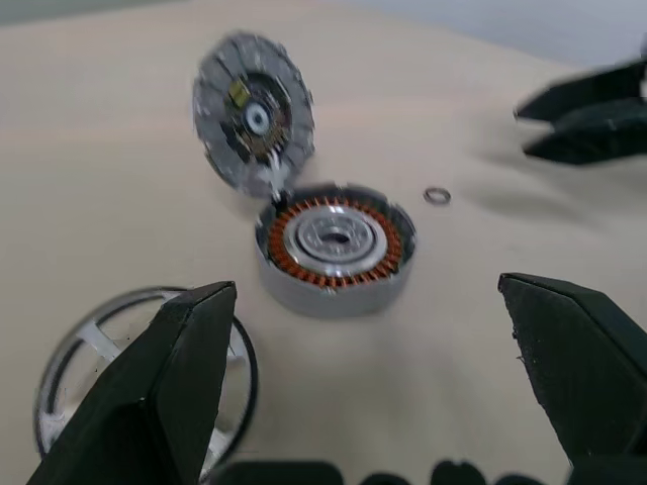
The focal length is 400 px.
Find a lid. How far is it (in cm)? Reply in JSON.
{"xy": [253, 100], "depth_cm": 22.2}
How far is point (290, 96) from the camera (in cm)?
24.0
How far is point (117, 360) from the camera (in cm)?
6.8
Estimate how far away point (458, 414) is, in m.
0.177
